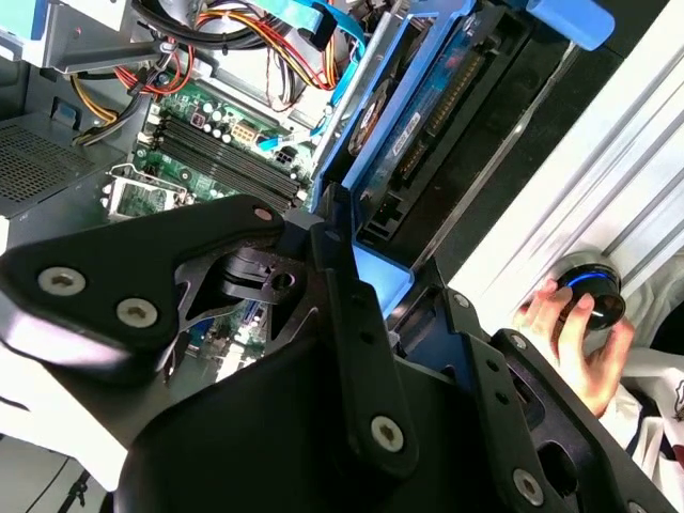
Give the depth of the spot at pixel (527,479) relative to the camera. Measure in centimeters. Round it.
7 centimeters
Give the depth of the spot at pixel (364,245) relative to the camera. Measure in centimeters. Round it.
14 centimeters
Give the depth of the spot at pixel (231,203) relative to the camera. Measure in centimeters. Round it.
11 centimeters
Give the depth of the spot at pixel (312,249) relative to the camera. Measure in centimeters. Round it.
11 centimeters
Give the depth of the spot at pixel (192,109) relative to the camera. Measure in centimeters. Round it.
37 centimeters
